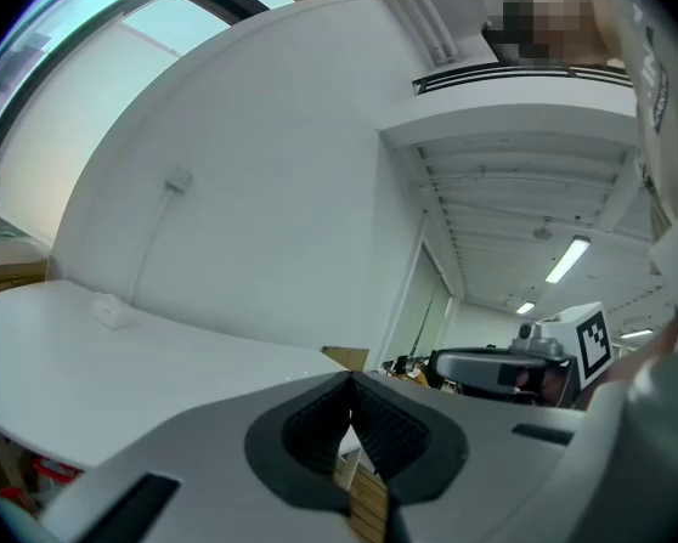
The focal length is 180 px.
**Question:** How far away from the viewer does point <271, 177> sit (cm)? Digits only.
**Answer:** 77.4

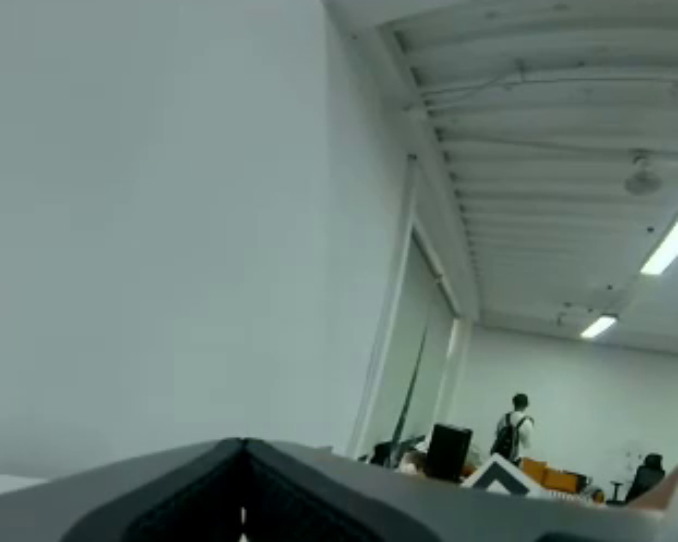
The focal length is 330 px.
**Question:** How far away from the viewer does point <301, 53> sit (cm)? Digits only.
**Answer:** 98.0

